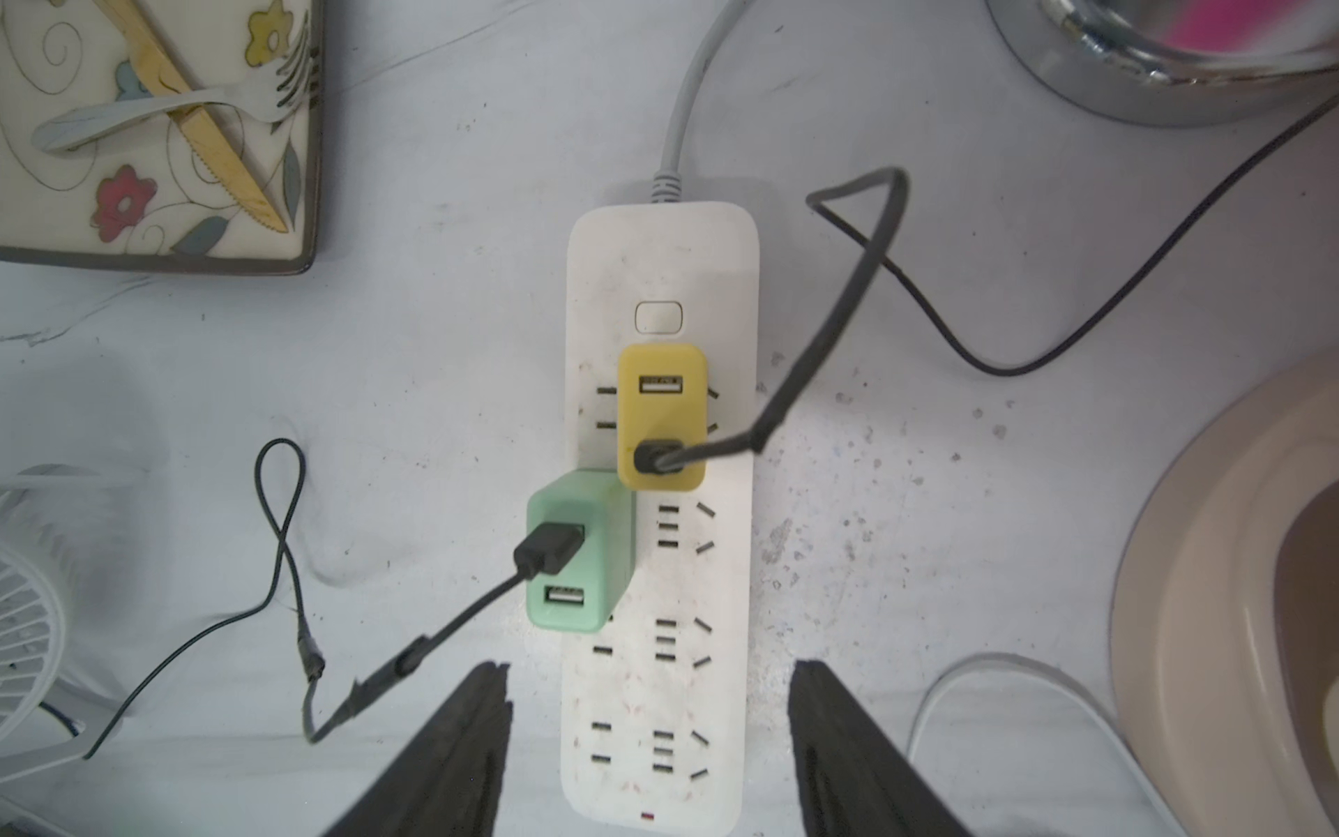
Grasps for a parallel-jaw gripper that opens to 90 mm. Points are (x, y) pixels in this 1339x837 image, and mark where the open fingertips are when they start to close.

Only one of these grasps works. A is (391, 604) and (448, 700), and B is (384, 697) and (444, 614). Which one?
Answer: A

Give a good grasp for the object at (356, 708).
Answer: [[407, 616], [445, 677]]

